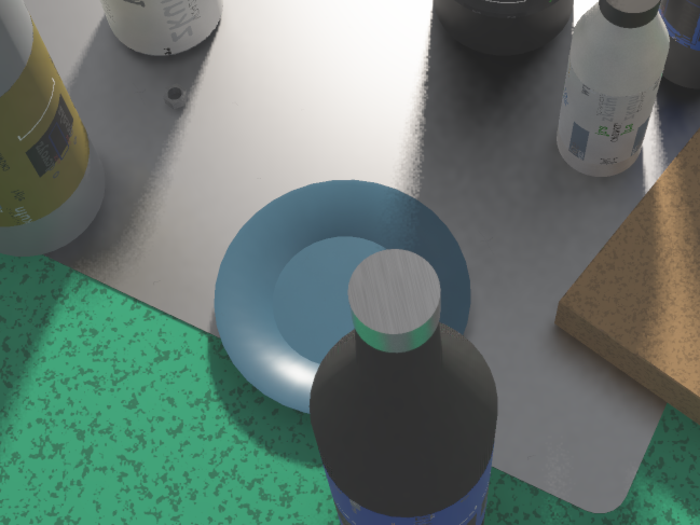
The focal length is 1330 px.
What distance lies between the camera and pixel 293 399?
0.72m

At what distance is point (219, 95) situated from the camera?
0.82 m

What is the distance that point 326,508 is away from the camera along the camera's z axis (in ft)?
2.33

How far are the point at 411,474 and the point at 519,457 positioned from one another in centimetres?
21.3

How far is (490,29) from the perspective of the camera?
79.4 centimetres

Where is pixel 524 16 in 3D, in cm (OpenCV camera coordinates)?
(10.3, -14.4, 78.1)

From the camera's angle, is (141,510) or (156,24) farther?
(156,24)

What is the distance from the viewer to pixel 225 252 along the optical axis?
29.82 inches

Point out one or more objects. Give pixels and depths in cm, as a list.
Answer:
- bottle (614,73): 68.1 cm
- plate (311,272): 76.0 cm

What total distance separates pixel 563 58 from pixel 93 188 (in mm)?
294

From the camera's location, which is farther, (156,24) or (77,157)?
(156,24)

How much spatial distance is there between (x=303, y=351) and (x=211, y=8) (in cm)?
22.8

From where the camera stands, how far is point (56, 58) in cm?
83.6

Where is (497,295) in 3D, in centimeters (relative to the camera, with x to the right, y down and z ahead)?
(8.4, 1.9, 75.1)

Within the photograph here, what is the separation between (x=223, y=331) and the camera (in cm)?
73.8

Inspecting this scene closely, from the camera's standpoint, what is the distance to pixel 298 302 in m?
0.75

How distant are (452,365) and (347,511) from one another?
124 millimetres
